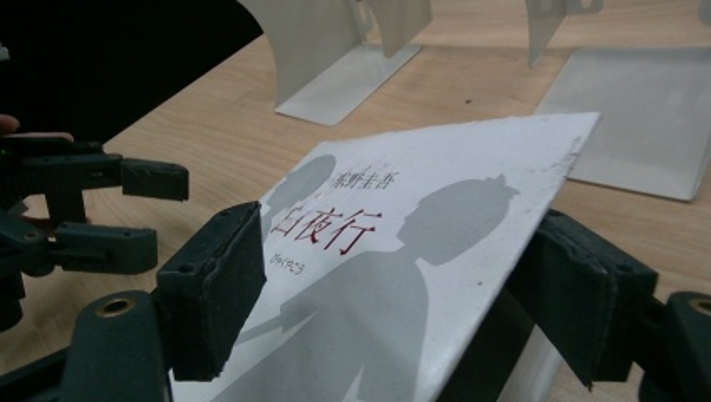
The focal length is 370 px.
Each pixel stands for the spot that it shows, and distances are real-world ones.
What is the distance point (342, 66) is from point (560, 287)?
13.40 inches

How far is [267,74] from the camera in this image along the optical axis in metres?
0.43

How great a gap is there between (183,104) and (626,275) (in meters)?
0.49

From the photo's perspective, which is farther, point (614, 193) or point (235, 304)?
point (614, 193)

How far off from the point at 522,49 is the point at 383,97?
0.12 m

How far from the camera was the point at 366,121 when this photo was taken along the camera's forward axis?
288 mm

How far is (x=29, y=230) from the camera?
0.523ft

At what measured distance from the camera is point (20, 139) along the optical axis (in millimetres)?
207

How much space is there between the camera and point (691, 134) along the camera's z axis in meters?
0.18

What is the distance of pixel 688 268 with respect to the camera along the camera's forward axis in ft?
0.46

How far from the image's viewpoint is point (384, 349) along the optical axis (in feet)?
0.23

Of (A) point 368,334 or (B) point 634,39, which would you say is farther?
(B) point 634,39

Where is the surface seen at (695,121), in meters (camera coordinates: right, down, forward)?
(0.171, -0.040, 0.181)

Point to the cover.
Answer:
(378,252)

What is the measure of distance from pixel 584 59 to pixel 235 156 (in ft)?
0.91

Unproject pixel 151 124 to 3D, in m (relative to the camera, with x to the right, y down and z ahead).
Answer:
(-0.245, -0.094, 0.439)

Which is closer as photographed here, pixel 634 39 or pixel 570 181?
pixel 570 181

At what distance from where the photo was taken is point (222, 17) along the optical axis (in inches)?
32.49
